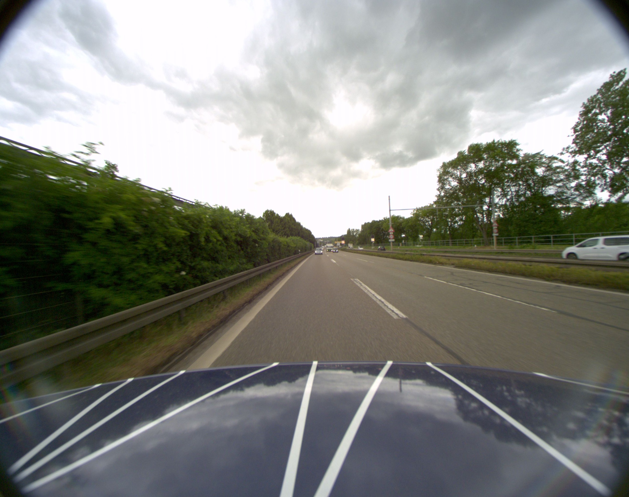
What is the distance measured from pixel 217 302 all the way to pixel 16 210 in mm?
3944

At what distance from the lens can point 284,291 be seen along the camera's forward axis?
875 cm

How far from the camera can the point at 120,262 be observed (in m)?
3.57

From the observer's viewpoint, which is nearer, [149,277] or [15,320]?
[15,320]

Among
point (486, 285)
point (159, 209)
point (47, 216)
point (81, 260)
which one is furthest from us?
point (486, 285)

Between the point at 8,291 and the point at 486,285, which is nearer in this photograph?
the point at 8,291

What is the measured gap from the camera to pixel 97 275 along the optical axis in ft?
10.6

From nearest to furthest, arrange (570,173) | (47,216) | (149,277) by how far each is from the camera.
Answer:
(47,216)
(149,277)
(570,173)

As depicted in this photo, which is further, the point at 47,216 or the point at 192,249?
the point at 192,249

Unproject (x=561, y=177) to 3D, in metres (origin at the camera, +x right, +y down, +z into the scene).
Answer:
(30.75, -9.24, 27.67)

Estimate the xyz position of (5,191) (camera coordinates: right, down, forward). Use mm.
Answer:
(-3462, -659, 2465)

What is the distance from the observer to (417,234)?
67.0 m

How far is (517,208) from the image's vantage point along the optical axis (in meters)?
34.9

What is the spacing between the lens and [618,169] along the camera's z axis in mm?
20941

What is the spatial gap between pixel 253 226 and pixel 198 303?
21.1 ft

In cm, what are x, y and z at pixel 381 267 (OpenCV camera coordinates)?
(456, 117, 1540)

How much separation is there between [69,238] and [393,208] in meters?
30.3

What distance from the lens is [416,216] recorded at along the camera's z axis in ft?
190

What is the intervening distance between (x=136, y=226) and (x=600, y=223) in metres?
45.2

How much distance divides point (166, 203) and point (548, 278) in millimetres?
13089

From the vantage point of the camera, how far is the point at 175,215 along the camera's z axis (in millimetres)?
5604

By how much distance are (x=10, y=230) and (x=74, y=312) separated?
1410 mm

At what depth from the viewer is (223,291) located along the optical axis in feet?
19.7
